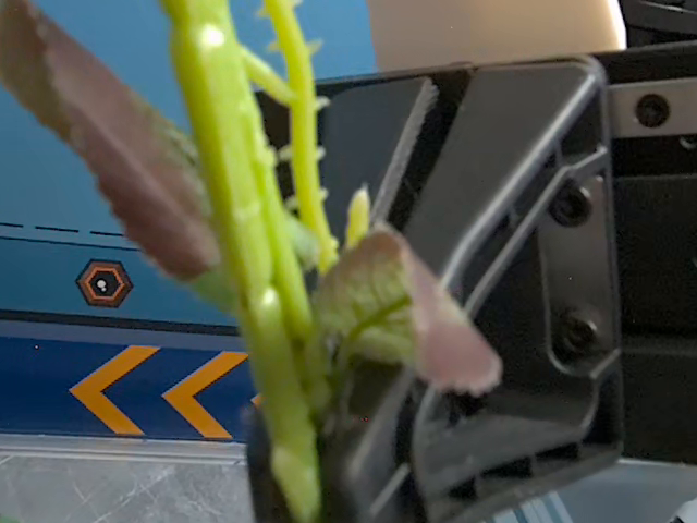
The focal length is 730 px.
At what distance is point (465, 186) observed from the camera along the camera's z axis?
10.3cm

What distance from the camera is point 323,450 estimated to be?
73mm

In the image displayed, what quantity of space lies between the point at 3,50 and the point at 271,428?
3.9 cm

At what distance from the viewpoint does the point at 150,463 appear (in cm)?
60.7

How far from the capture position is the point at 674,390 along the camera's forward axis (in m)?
0.137

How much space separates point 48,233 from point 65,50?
584 millimetres

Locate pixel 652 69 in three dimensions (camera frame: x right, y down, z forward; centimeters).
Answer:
(5.7, -3.4, 13.6)

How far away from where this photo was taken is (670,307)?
0.139m

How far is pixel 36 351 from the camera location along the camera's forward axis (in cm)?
64.4

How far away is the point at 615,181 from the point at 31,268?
56.7 cm

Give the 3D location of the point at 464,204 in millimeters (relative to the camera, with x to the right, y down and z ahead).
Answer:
(16, -8, 101)

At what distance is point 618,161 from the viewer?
0.144m

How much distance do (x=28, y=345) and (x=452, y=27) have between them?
59.2 centimetres

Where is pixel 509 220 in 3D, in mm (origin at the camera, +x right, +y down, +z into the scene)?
(22, -6, 103)

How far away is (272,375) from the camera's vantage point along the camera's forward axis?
0.068 m

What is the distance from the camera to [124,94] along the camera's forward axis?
0.064m
